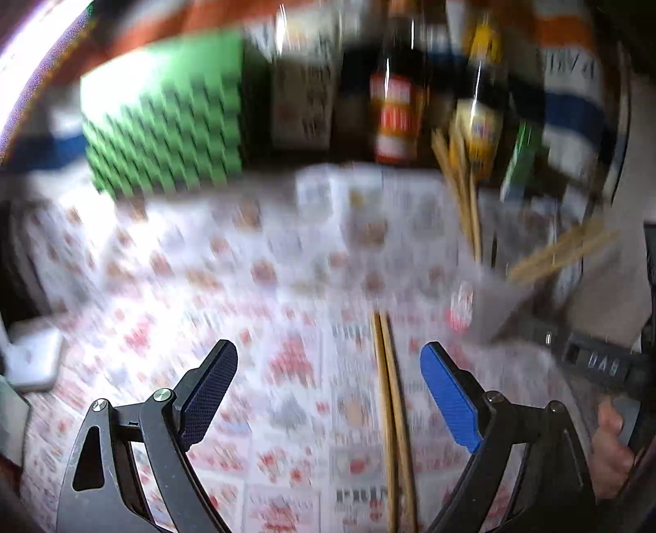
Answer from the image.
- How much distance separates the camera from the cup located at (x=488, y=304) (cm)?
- About 21.1 centimeters.
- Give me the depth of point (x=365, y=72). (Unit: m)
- About 0.204 meters.
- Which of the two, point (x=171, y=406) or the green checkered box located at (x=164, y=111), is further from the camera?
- The green checkered box located at (x=164, y=111).
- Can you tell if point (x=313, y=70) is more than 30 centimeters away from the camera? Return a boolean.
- False
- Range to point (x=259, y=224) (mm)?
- About 248 millimeters.
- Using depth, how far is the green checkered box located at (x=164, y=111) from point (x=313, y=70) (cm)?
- About 13.8 centimeters.
